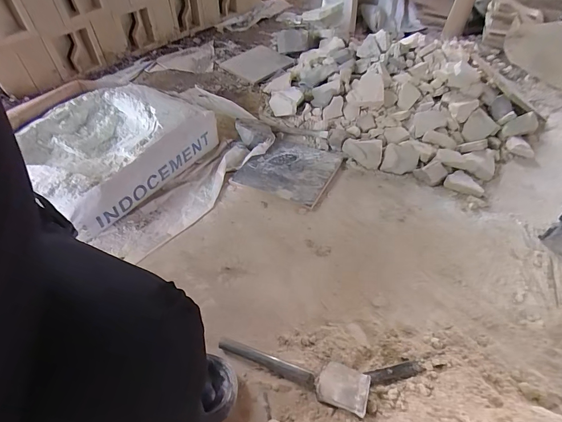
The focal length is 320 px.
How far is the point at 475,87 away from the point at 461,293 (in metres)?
0.771

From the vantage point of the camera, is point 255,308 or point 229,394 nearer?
point 229,394

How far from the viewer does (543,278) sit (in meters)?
0.700

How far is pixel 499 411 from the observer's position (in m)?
0.458

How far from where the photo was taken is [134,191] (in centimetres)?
77.6

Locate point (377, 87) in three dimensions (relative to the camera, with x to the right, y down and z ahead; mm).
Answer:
(319, -410, 1077)

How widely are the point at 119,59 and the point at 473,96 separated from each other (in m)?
1.371

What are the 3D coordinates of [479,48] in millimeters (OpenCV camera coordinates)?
(895, -731, 1463)

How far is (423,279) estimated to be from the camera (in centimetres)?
69.6

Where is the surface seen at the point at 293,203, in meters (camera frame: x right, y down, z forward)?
(0.032, -0.020, 0.836)

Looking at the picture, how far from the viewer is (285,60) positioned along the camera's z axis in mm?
1361

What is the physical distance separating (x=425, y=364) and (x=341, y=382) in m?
0.163

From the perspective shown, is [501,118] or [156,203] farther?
[501,118]

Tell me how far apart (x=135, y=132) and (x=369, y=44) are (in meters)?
0.947

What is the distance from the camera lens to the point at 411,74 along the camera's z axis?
112.1cm

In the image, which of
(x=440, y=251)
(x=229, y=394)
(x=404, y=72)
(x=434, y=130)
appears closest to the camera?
(x=229, y=394)

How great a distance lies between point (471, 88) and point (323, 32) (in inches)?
26.83

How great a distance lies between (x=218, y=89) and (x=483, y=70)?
1054 mm

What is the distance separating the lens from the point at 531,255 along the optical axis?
0.738m

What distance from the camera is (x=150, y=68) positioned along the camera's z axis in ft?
4.313

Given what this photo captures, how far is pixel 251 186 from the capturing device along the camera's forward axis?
88.2 centimetres

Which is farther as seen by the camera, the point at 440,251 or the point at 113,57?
the point at 113,57

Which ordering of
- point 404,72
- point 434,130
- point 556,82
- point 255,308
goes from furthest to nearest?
point 556,82, point 404,72, point 434,130, point 255,308
